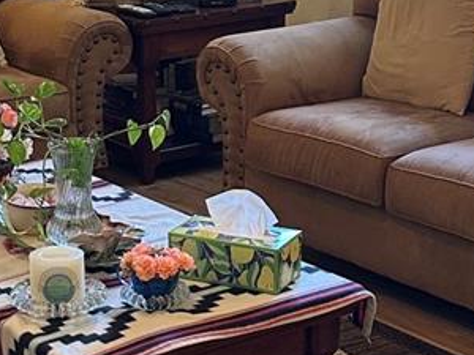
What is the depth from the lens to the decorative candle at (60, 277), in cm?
241.6
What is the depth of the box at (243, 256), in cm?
266.9
